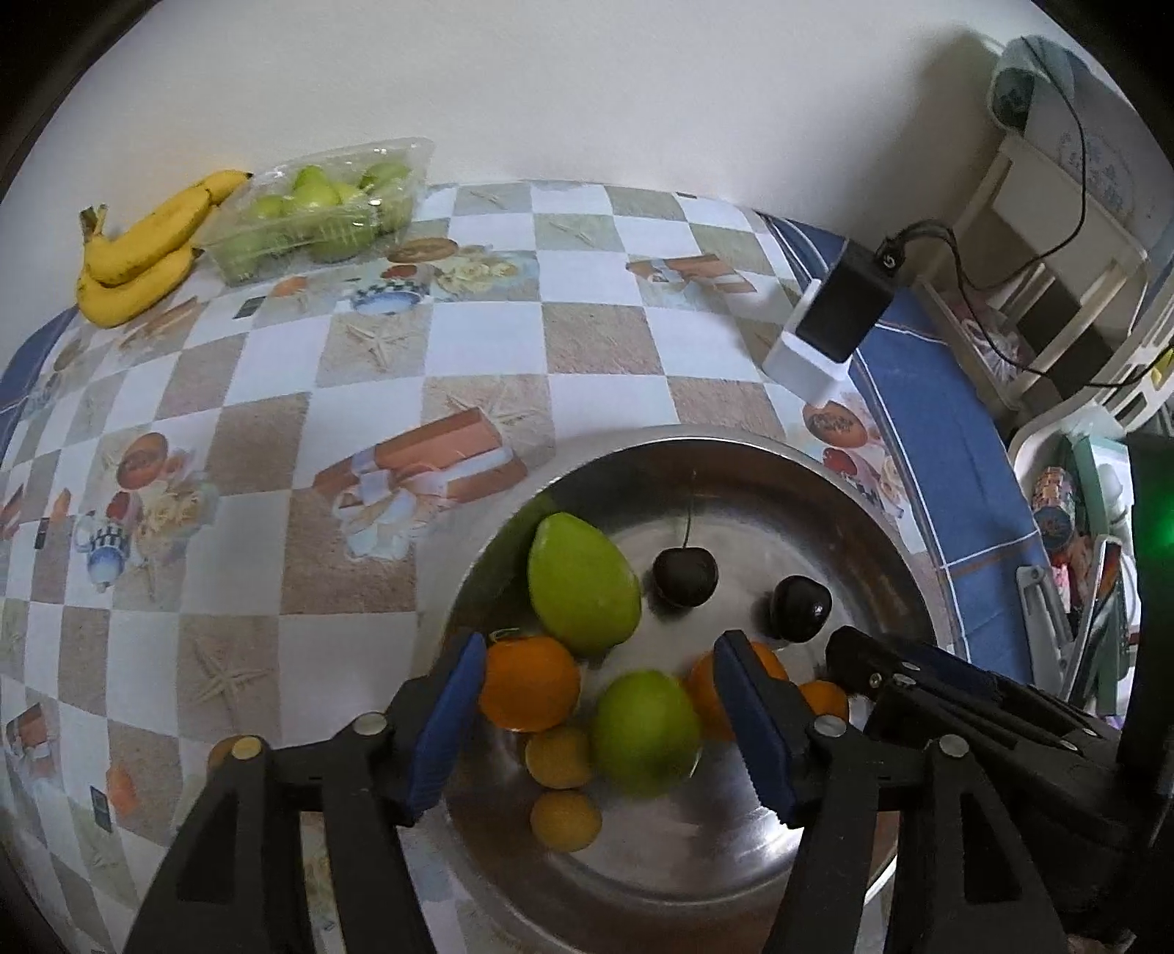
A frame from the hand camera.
In a mirror-image copy of this photo, is the dark cherry at <800, 604> to the right or left of the green fruit at <585, 591>?

left

To find the green fruit at <585, 591> in the image after spotting the dark cherry at <800, 604>, should I look right or left?

left

